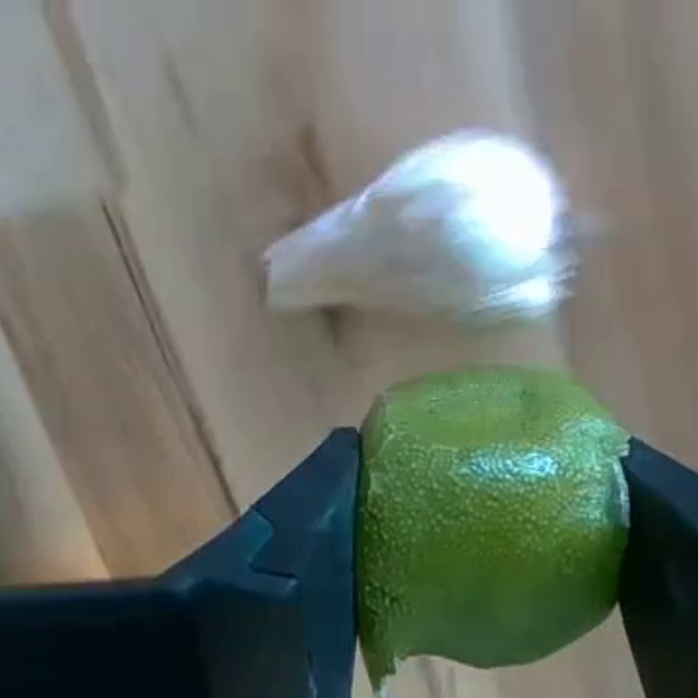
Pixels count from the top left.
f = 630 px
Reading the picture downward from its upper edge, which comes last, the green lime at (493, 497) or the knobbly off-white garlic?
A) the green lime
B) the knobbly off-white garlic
A) the green lime
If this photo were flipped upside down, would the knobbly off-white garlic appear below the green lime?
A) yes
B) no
A) yes
